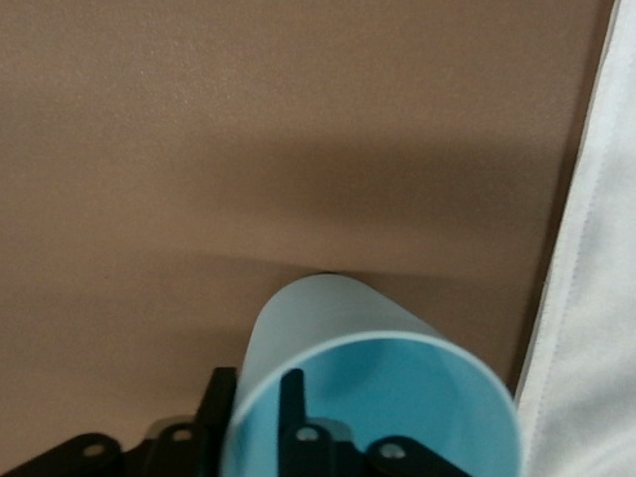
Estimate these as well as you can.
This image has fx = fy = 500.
In camera coordinates, the surface at (417,410) has a depth of 185mm.
The distance from the surface at (585,342) to the blue cup near (368,410) is 94mm.
The distance between the lens and the blue cup near (368,410) is 201mm.
Seen from the camera, the surface at (472,177) lies at a depth of 195mm.
The range from the camera to the surface at (586,138) is 194mm.
Measured from the camera, the surface at (585,342) is 212mm away.
The image puts the surface at (74,353) at a depth of 205mm.
